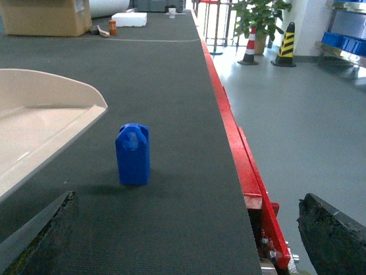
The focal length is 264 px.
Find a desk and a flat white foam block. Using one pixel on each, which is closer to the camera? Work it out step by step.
Desk: pixel (162, 88), depth ~ 83.7 cm
Flat white foam block: pixel (130, 20), depth ~ 196.9 cm
Depths: 83.7 < 196.9
Closer to the camera: desk
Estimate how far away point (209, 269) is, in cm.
30.4
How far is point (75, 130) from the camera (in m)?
0.33
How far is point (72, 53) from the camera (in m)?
1.21
